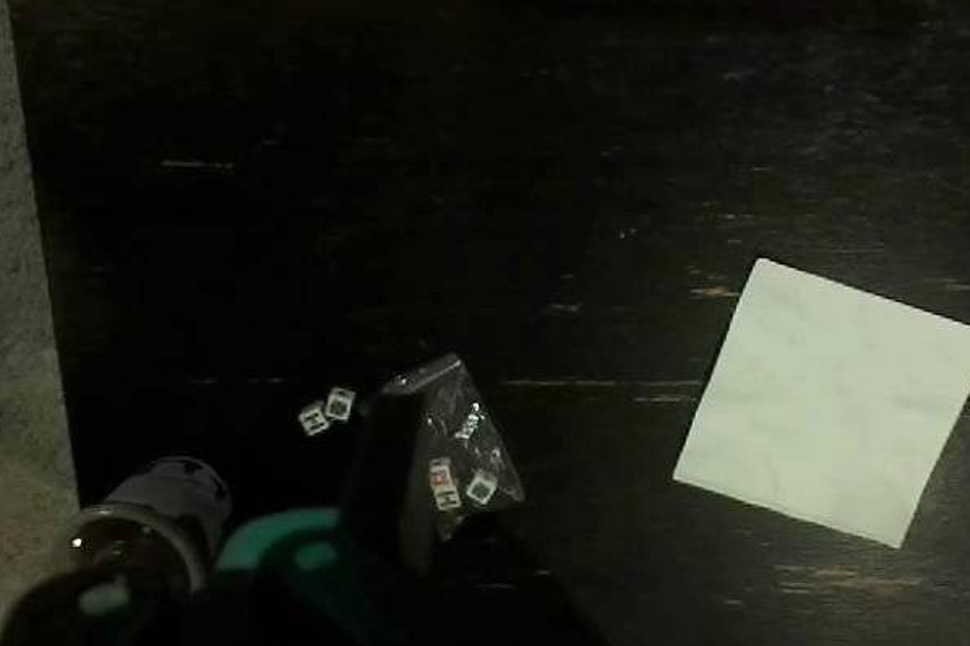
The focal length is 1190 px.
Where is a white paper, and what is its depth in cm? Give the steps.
Location: (849, 370)
Edge pixels: (716, 368), (943, 442)
Apparent size = sqrt((943 - 716)^2 + (442 - 368)^2) = 239 px
Real size: about 15.8 cm
Distance from the camera = focal length * real size / apparent size = 1190 * 15.8 / 239 = 78.7 cm
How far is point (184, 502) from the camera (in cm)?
74.1
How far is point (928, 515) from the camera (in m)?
0.804
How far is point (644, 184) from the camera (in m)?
0.768
